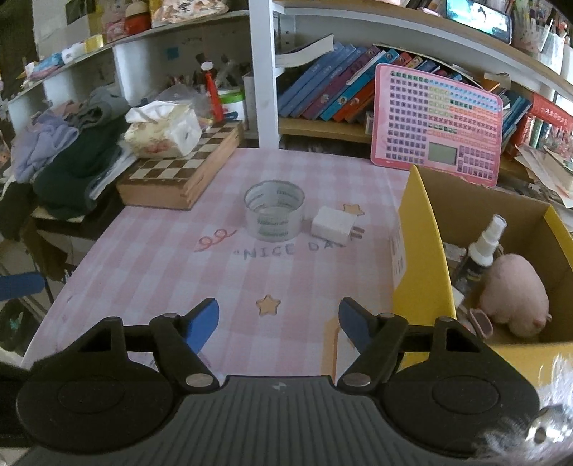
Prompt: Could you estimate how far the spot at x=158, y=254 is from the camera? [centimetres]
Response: Estimated at 34.1 cm.

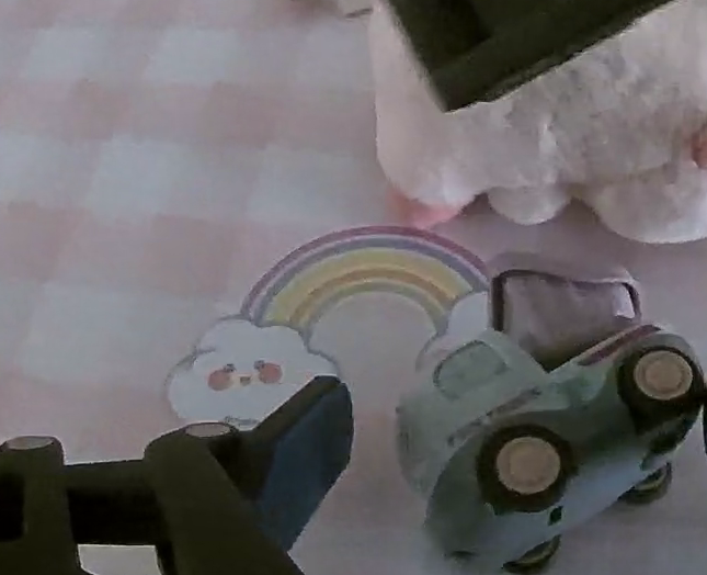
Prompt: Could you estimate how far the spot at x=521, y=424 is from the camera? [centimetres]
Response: Estimated at 13.4 cm.

